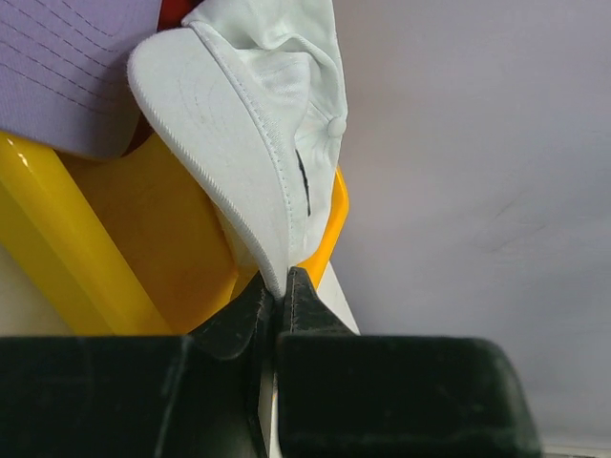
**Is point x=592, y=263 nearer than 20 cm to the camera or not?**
No.

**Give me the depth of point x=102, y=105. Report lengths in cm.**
Roughly 12.3 cm.

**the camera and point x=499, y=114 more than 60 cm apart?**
No.

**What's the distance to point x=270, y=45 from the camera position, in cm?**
Roughly 20.1 cm.

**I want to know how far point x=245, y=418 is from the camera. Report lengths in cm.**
Roughly 6.5 cm.

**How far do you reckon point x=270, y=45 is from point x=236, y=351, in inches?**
Roughly 7.1 in.

